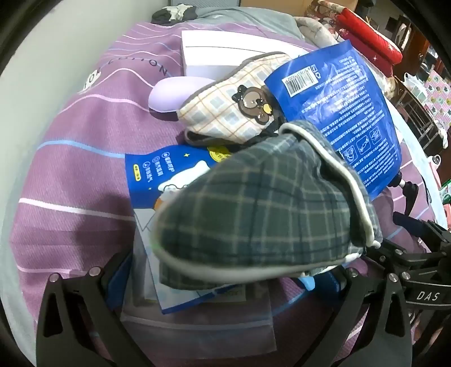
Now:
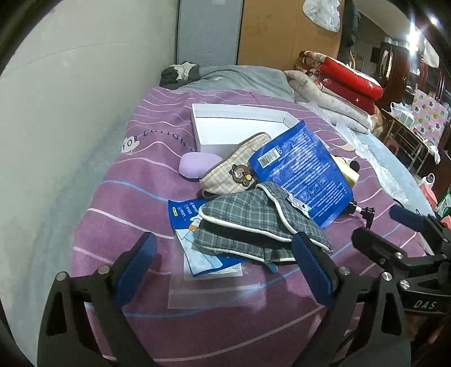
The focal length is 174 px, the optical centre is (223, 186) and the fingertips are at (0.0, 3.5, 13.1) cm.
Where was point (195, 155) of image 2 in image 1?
[177, 80]
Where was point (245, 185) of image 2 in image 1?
[261, 121]
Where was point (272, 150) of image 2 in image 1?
[306, 71]
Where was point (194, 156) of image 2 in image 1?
[174, 82]
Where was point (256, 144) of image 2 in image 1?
[276, 64]
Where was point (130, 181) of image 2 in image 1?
[73, 137]
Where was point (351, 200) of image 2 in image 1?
[398, 171]
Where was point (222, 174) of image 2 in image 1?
[219, 99]
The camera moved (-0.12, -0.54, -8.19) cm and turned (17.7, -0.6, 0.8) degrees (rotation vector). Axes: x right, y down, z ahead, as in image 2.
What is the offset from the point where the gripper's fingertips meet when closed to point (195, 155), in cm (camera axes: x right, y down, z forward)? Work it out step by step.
In image 1: (177, 80)
Lens distortion: too large to triangulate
Depth by eye ≈ 22.6 cm
Right of the camera = (x - centre x) * depth / focal length = (195 - 223) * 22.6 / 174 = -3.6 cm
Down from the camera = (y - centre y) * depth / focal length = (155 - 186) * 22.6 / 174 = -4.0 cm
Offset = (right, down, depth) - fingertips = (-3.6, -4.0, 22.6) - (0.0, 3.5, 13.1) = (-3.6, -7.5, 9.5) cm
Between the fingers? no
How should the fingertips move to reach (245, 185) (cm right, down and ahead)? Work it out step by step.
In image 1: (261, 121)
Lens distortion: too large to triangulate
Depth by eye ≈ 17.9 cm
Right of the camera = (x - centre x) * depth / focal length = (245 - 223) * 17.9 / 174 = 2.3 cm
Down from the camera = (y - centre y) * depth / focal length = (185 - 186) * 17.9 / 174 = -0.1 cm
Offset = (right, down, depth) - fingertips = (2.3, -0.1, 17.9) - (0.0, 3.5, 13.1) = (2.3, -3.6, 4.8) cm
Between the fingers? no
